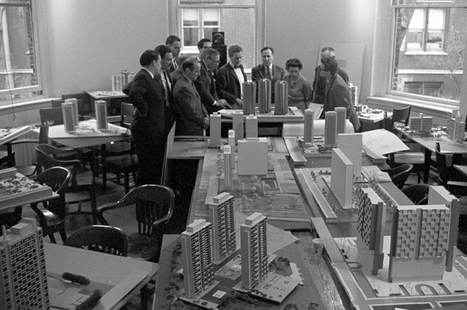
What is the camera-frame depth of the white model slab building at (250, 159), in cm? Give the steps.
Edge pixels: (252, 137), (252, 175)
Real size across the view ≈ 30.3 cm
Size in the image = 175 - 137 = 38 px
Focal length ≈ 530 px
Depth = focal length × real size / size in the image = 530 × 30.3 / 38 = 422.6 cm
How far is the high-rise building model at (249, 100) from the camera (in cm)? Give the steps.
Edge pixels: (249, 81), (248, 115)
Real size across the view ≈ 37.7 cm
Size in the image = √((249 - 248)² + (115 - 81)²) = 34 px
Depth = focal length × real size / size in the image = 530 × 37.7 / 34 = 587.7 cm
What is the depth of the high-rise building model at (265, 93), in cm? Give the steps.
Edge pixels: (264, 78), (264, 113)
Real size across the view ≈ 39.7 cm
Size in the image = 113 - 78 = 35 px
Depth = focal length × real size / size in the image = 530 × 39.7 / 35 = 601.2 cm
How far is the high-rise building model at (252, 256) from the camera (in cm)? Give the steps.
Edge pixels: (253, 213), (255, 287)
Real size across the view ≈ 34.5 cm
Size in the image = √((255 - 253)² + (287 - 213)²) = 74 px
Depth = focal length × real size / size in the image = 530 × 34.5 / 74 = 247.1 cm
